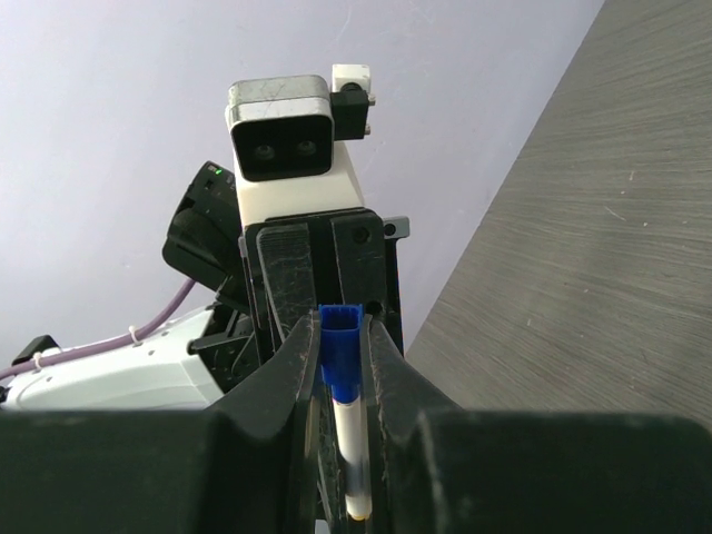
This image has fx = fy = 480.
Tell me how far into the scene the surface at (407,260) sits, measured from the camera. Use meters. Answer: 0.741 meters
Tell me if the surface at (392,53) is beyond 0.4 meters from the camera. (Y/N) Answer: Y
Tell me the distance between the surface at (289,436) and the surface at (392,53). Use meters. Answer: 0.709 meters
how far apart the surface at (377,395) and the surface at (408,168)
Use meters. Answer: 0.661 meters
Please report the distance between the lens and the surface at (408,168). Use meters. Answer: 0.721 meters
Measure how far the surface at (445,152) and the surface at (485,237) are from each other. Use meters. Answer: 0.180 meters
